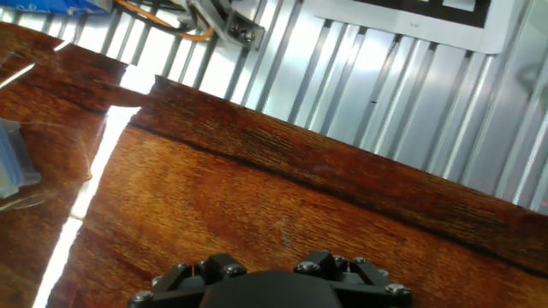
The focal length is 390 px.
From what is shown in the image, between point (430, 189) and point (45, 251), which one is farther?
point (45, 251)

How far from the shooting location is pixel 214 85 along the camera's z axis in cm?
45.8

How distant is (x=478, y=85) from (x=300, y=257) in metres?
0.277

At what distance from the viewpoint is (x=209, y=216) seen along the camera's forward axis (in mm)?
453

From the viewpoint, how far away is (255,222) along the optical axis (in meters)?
0.448

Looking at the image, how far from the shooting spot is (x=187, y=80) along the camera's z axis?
1.511 ft

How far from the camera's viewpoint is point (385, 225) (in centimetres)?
43.6

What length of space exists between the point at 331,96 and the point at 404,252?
0.195 m

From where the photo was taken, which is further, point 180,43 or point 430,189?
point 180,43

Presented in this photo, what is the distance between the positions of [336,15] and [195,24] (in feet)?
0.524

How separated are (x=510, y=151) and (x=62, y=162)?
1.702 feet

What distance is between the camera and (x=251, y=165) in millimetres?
450

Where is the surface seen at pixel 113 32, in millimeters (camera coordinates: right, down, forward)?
(-197, -142, 468)

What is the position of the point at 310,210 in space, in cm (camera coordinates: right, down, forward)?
(3.9, 6.9, 44.3)

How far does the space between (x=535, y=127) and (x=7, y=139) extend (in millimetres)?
586

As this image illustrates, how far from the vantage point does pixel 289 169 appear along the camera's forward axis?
0.446 m

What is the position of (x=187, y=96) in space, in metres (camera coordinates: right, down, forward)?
(-0.105, -0.064, 0.457)

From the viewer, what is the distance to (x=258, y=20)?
1.494ft

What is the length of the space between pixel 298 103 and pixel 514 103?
9.41 inches

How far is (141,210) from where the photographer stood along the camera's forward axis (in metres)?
0.459
